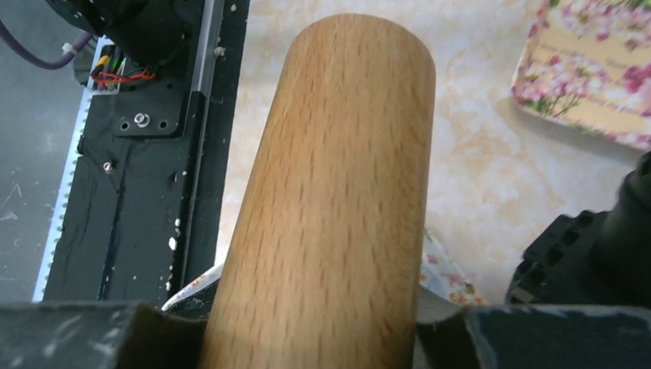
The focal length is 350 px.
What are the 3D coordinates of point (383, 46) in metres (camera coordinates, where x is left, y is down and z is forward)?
(-0.016, -0.037, 0.094)

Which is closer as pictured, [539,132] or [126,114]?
[539,132]

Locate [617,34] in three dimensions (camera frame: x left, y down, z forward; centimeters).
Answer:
(-23.7, -12.2, 27.7)

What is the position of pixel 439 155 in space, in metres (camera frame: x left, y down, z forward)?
(-0.093, -0.024, 0.279)

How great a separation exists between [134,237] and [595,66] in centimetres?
41.2

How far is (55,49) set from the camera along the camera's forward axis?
0.38 meters

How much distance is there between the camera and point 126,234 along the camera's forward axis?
0.30 meters

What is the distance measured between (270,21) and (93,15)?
15.1 centimetres

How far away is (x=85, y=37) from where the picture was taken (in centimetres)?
37.1

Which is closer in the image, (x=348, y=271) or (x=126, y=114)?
(x=348, y=271)

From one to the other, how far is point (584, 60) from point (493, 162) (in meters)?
0.11

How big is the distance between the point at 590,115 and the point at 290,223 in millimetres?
296

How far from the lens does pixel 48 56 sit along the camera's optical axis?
37.4cm

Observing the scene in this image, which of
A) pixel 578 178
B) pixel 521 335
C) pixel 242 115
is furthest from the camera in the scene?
pixel 242 115

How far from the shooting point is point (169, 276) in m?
0.29

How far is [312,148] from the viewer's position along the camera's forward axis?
7.7 centimetres

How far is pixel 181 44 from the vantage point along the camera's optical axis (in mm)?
338

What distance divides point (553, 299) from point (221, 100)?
1.036 ft

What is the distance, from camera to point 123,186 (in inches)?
12.42

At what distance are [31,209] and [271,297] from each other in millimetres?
377

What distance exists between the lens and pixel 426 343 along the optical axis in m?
0.06

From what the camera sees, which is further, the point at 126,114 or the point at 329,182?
the point at 126,114

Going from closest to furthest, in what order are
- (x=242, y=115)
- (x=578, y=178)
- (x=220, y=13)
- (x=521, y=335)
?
1. (x=521, y=335)
2. (x=578, y=178)
3. (x=242, y=115)
4. (x=220, y=13)
